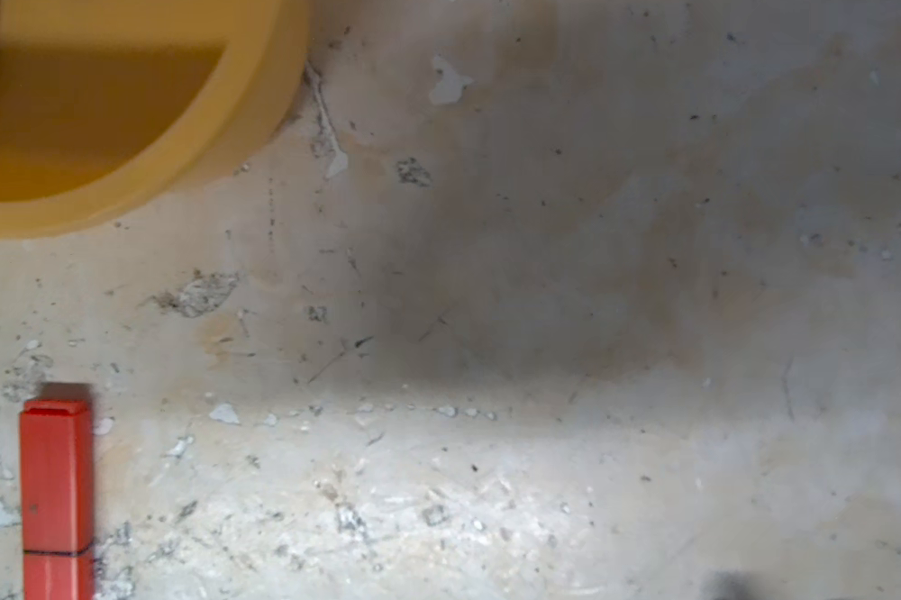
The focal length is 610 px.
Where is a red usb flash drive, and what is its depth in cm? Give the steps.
Pixel: (55, 427)
Opposite edges: (23, 507), (92, 506)
Size in the image = sqrt((92 - 23)^2 + (507 - 506)^2) = 69 px
True size: about 1.8 cm
Depth = focal length * true size / size in the image = 610 * 1.8 / 69 = 15.9 cm
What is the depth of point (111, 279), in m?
0.164
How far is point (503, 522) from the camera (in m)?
0.168
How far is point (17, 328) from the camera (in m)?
0.166
